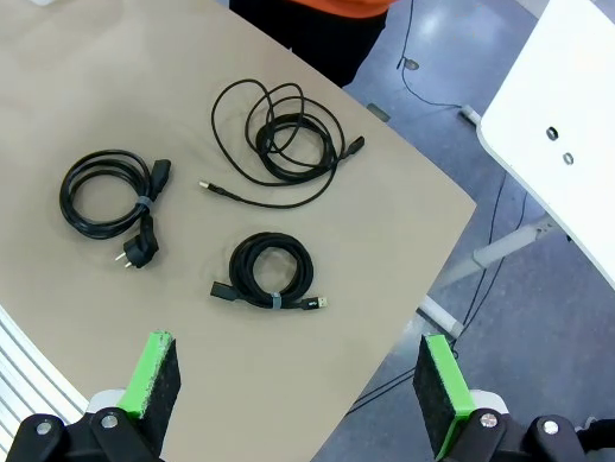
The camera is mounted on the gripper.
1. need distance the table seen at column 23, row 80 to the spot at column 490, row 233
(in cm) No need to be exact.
180 centimetres
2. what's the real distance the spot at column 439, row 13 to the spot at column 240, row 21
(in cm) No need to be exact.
212 centimetres
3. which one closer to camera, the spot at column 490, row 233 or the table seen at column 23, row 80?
the table seen at column 23, row 80
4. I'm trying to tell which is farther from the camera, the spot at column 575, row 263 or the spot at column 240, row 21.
the spot at column 575, row 263
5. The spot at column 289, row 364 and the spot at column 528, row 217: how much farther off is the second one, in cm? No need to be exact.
138 centimetres
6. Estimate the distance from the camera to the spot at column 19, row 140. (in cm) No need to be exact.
52 centimetres
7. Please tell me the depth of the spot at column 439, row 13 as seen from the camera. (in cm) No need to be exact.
234 centimetres
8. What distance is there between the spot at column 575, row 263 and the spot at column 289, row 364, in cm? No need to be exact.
194 centimetres
